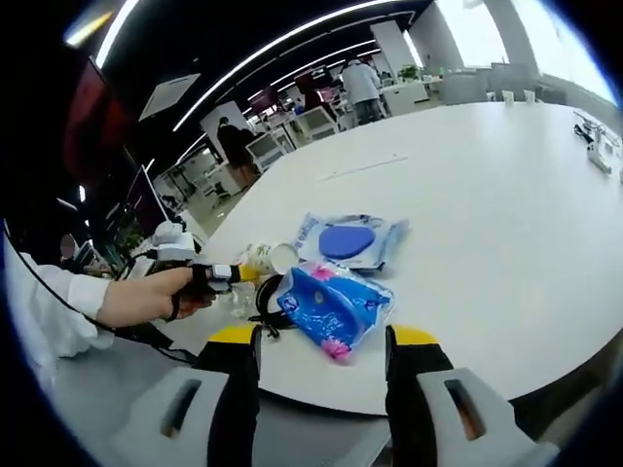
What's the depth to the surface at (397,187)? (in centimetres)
Close to 42.7 centimetres.
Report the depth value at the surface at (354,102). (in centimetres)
228.0 centimetres or so.
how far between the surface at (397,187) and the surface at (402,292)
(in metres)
The distance is about 0.265 metres.
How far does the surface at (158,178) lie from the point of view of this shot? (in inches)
158.9 inches from the camera.
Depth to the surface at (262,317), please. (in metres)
Close to 0.298 metres.
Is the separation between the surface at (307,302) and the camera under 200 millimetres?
no
